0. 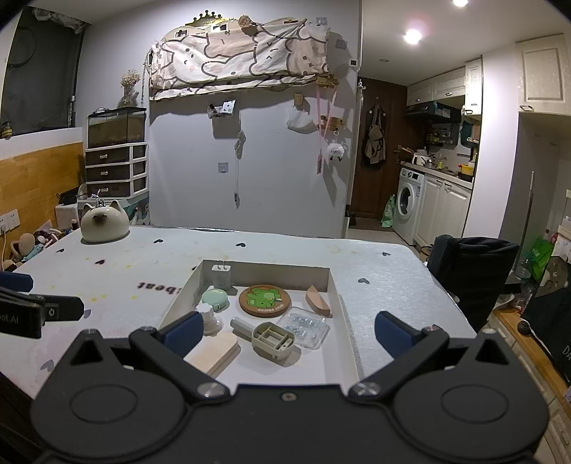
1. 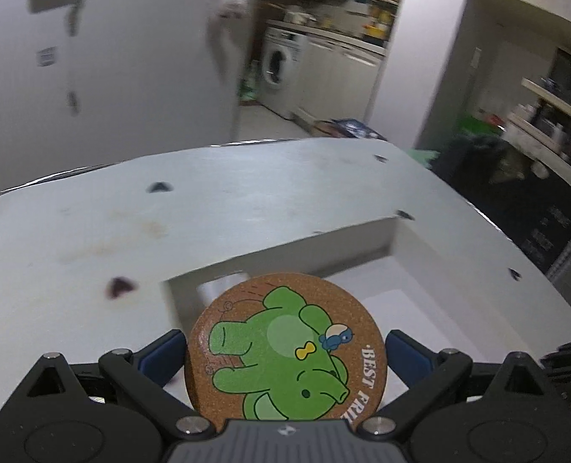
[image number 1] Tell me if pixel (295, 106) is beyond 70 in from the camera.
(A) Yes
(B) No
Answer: (A) Yes
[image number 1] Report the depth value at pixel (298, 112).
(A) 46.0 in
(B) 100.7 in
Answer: (B) 100.7 in
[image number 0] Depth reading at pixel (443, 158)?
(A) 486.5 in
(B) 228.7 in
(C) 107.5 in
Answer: (C) 107.5 in
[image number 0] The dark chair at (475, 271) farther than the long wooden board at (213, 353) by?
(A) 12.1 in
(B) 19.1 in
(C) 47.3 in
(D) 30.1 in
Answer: (A) 12.1 in
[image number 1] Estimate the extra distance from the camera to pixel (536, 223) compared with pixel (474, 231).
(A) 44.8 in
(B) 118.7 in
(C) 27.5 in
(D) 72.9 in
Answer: (C) 27.5 in
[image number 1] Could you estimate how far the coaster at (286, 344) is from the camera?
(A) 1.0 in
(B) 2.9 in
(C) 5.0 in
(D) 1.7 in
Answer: (C) 5.0 in
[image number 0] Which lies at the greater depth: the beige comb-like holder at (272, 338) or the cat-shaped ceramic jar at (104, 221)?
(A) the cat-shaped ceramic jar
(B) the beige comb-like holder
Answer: (A) the cat-shaped ceramic jar
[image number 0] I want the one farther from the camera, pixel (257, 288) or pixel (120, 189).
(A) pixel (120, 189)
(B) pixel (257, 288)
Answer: (A) pixel (120, 189)
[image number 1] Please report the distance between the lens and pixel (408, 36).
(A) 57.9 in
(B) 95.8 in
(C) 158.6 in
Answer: (A) 57.9 in
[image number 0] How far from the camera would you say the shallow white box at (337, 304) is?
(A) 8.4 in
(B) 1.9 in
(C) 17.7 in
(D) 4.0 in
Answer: (C) 17.7 in
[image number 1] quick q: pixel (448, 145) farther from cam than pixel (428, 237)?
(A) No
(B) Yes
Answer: (B) Yes
